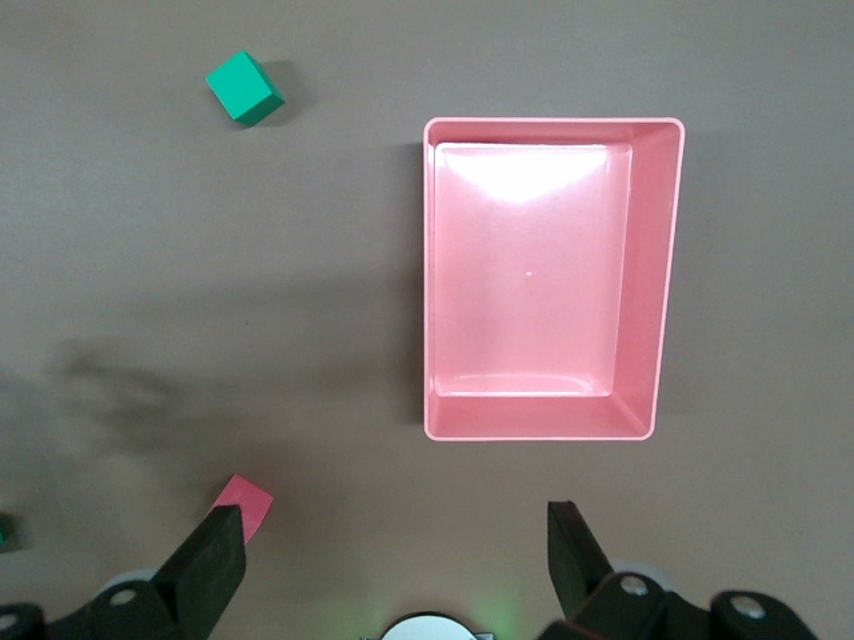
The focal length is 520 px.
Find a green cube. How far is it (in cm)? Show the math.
Pixel: (242, 83)
Edge pixels: (223, 104), (266, 74)
Apparent size = sqrt((266 - 223)**2 + (104 - 74)**2) = 52 px
Actual size ~ 5.2 cm
Depth = focal length * actual size / apparent size = 520 * 5.2 / 52 = 52.0 cm
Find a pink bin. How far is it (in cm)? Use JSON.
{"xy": [550, 214], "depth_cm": 58.6}
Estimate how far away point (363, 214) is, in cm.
58.8
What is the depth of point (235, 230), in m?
0.593
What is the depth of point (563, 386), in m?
0.636
